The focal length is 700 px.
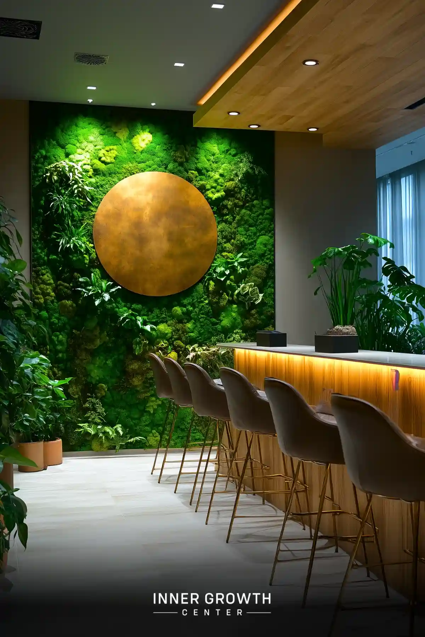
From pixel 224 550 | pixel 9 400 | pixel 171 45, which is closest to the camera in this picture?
pixel 9 400

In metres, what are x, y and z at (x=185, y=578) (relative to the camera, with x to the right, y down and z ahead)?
(-0.13, 1.26, 3.38)

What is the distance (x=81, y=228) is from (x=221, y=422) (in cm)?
254

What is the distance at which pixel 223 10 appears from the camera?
488cm

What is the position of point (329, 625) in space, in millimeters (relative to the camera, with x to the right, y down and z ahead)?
(482, 1264, 2867)

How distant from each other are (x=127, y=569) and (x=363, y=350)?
75.0 inches

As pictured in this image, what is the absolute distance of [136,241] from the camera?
6.91m

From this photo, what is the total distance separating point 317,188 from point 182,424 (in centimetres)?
285

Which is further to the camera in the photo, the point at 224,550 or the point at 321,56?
the point at 321,56

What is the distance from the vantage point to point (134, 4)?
15.5 feet

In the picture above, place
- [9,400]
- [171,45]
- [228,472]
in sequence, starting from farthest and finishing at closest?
[171,45] → [228,472] → [9,400]

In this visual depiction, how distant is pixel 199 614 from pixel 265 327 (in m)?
4.48

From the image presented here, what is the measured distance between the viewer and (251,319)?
23.6 ft

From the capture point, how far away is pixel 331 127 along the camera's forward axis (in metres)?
6.77

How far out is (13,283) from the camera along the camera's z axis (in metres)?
2.87

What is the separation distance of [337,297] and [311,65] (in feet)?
7.72

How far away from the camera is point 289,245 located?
733cm

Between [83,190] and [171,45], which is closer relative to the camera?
[171,45]

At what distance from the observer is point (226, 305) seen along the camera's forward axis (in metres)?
7.15

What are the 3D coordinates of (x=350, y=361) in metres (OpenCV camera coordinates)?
(0.73, 0.23, 3.71)

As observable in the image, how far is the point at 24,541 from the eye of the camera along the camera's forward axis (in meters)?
2.67

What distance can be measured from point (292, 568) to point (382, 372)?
1.10 meters
